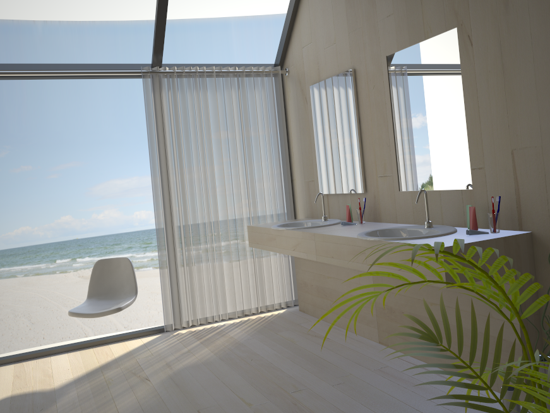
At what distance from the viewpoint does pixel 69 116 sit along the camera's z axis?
45.5ft

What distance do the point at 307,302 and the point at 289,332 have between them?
0.51 m

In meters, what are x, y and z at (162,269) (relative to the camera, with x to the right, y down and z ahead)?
(-0.88, 0.49, 4.44)

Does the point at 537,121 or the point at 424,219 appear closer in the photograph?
the point at 537,121

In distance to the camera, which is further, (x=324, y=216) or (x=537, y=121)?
(x=324, y=216)

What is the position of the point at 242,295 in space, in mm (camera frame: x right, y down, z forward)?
(-269, 725, 4670)

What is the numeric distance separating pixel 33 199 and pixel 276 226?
11.2m

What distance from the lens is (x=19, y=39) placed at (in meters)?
13.4

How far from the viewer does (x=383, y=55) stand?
3513 mm

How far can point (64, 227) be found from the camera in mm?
13884

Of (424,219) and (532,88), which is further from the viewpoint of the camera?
(424,219)

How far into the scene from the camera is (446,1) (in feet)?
9.63

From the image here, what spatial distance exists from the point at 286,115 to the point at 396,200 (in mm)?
1725

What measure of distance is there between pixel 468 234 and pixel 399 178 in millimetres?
901

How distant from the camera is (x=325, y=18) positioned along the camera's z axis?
413 cm

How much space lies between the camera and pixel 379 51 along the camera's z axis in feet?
11.6

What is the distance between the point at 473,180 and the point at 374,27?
50.3 inches

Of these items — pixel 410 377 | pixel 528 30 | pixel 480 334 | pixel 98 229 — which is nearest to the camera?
pixel 528 30

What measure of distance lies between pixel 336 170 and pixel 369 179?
0.40 metres

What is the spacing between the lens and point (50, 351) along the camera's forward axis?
4.22m

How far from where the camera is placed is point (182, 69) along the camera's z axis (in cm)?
446

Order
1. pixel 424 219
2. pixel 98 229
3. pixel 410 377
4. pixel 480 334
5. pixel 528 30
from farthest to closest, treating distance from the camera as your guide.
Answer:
pixel 98 229 → pixel 424 219 → pixel 410 377 → pixel 480 334 → pixel 528 30

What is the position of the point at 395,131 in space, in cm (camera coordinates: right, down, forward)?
(76, -47, 350)
